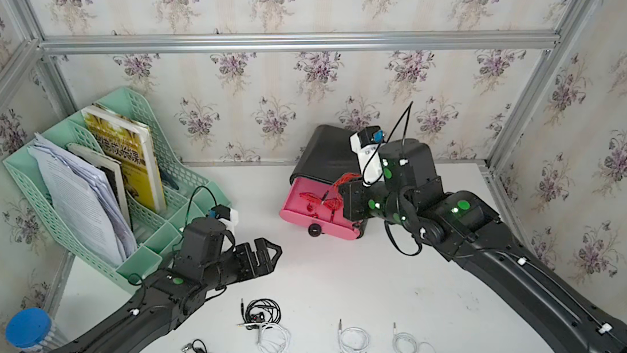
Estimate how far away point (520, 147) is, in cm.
116.3
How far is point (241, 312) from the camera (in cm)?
93.5
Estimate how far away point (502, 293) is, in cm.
49.0
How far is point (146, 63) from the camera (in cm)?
103.3
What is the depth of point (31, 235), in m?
0.966
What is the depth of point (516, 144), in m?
1.176
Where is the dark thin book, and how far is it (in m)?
(110, 167), 0.930 m
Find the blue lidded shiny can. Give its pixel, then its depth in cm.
(26, 325), 71.6 cm
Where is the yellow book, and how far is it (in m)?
(129, 141), 0.933 m
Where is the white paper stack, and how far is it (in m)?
(79, 190), 0.848 m
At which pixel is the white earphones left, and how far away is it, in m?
(273, 340), 0.897 m
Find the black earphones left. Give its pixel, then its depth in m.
(197, 348), 0.878 m
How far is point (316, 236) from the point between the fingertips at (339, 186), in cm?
18.6
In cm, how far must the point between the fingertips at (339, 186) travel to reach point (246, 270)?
22.6
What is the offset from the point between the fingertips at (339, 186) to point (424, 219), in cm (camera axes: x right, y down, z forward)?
7.8, 5.2, -22.9
